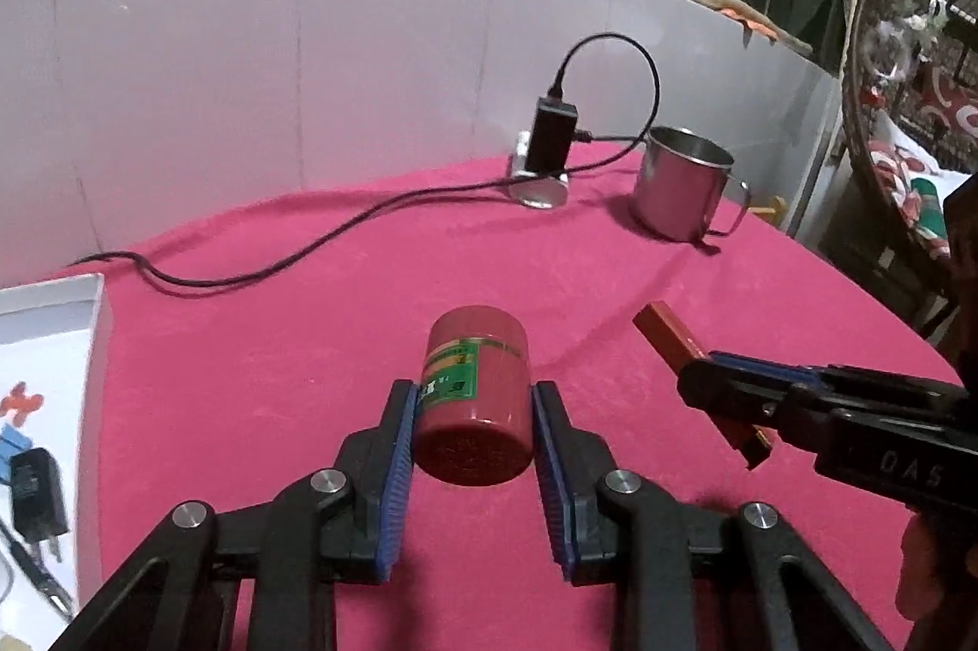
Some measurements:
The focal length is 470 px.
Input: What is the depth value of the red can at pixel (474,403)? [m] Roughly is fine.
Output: 0.10 meters.
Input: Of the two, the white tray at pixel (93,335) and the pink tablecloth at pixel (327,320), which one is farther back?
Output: The pink tablecloth.
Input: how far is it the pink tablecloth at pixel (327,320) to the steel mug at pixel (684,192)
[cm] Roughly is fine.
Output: 32 centimeters.
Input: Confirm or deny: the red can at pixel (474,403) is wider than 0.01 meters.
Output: Yes.
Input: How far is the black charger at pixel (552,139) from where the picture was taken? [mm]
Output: 403 millimeters.
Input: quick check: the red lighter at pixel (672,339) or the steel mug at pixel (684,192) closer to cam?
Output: The red lighter.
